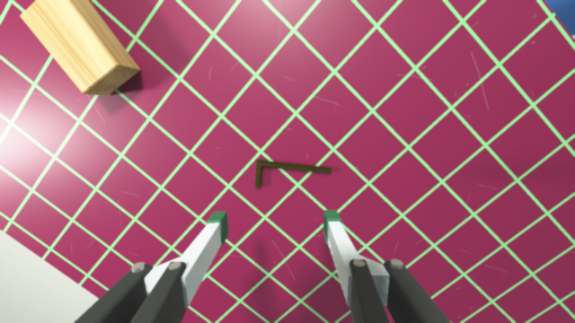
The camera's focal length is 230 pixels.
Which is the more faraway one, the hex key at (286, 167) or point (323, 321)?
A) point (323, 321)
B) the hex key at (286, 167)
A) point (323, 321)
Which is the more faraway one, point (405, 187) or point (319, 31)?
A) point (405, 187)
B) point (319, 31)
A) point (405, 187)
distance camera the block at (80, 44)
A) 13.6 cm
B) 19.4 cm
B) 19.4 cm
Measure the straight-line distance from the block at (80, 44) to point (319, 31).
A) 201.7 cm
B) 94.2 cm
C) 20.5 cm
D) 43.9 cm
C) 20.5 cm
Depth of point (241, 110) from the viewer?
A) 3.2 cm
B) 23.1 cm
C) 12.0 cm
D) 6.2 cm
B) 23.1 cm
Say the depth of point (399, 169).
A) 12.5 cm
B) 23.9 cm
B) 23.9 cm
distance from camera to point (290, 64)?
A) 41.7 cm
B) 21.9 cm
B) 21.9 cm
